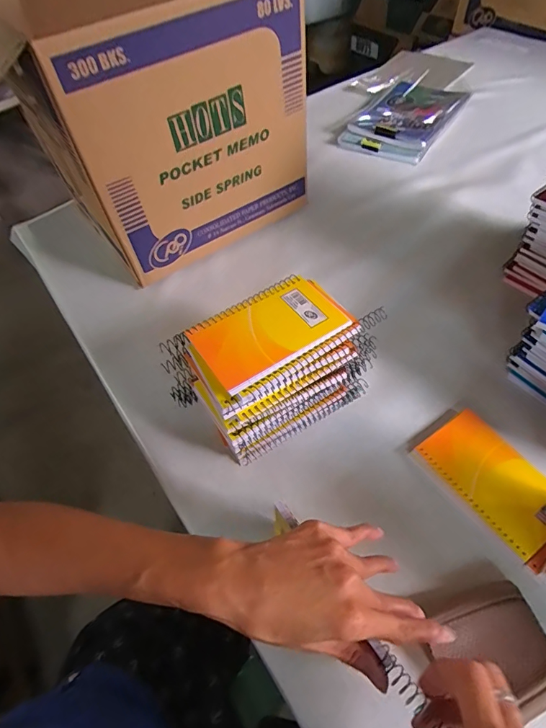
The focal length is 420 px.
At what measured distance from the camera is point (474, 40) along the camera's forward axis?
111.6cm

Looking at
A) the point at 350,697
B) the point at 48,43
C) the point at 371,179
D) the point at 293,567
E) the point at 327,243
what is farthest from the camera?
the point at 371,179

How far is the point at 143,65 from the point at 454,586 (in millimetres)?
584

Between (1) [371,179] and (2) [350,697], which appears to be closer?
(2) [350,697]

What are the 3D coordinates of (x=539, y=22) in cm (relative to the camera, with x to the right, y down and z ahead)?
(67.0, -85.9, 105.1)

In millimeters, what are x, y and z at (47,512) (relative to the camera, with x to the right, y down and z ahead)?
(-171, 113, 317)

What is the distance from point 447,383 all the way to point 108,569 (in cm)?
38.6

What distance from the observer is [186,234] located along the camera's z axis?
1.905ft

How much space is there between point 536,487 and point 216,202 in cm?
50.6

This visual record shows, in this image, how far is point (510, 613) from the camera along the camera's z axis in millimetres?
331

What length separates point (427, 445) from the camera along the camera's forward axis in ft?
1.404

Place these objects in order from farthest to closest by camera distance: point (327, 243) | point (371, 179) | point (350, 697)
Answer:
1. point (371, 179)
2. point (327, 243)
3. point (350, 697)

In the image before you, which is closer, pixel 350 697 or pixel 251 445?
pixel 350 697

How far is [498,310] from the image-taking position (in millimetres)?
540

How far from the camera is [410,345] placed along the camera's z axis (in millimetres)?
501

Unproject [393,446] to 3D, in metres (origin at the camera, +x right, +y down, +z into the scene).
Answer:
(0.128, 0.088, 0.443)

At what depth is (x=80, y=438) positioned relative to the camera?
1.445 metres

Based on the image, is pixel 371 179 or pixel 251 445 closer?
pixel 251 445

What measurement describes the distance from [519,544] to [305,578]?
22.6 centimetres

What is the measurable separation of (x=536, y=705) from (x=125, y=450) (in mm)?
1325

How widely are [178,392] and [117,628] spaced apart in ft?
1.019

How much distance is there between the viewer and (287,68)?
51.1cm

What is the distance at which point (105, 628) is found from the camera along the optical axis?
0.515 meters
